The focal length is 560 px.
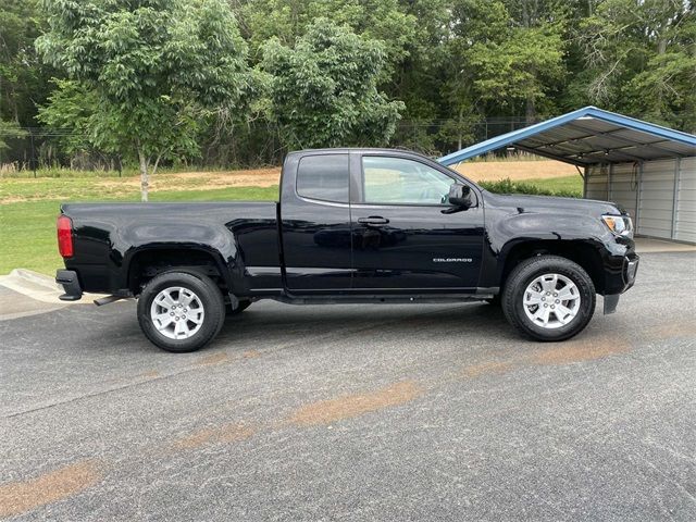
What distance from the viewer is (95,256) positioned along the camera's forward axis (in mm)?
5391

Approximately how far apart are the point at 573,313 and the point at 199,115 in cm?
1007

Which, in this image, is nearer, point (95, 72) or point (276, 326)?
point (276, 326)

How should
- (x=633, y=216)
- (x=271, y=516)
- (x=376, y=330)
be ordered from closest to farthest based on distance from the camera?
(x=271, y=516)
(x=376, y=330)
(x=633, y=216)

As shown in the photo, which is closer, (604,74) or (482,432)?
(482,432)

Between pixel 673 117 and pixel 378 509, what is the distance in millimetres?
34892

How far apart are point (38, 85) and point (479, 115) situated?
1280 inches

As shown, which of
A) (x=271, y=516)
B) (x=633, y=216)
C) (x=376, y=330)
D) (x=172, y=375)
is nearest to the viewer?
(x=271, y=516)

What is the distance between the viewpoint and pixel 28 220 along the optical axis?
56.3 feet

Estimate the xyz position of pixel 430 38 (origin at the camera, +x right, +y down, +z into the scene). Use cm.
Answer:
(575, -1559, 3900)

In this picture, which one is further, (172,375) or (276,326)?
(276,326)

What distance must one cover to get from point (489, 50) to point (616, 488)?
39247 mm

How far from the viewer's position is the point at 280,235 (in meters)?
5.46

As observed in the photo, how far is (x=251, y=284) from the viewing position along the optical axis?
18.1 feet

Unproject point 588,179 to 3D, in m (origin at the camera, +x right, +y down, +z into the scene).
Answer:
(8.13, -2.73, 18.78)

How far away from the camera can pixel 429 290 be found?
5.62 meters

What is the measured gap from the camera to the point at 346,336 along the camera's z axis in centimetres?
595

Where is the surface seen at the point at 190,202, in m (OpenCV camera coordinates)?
(-1.57, -0.58, 5.55)

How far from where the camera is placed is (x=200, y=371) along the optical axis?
495 centimetres

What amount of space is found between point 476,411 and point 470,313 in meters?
3.00

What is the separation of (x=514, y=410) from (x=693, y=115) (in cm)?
3306

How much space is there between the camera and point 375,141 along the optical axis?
17.9 m

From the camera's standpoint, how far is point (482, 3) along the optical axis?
38969 millimetres
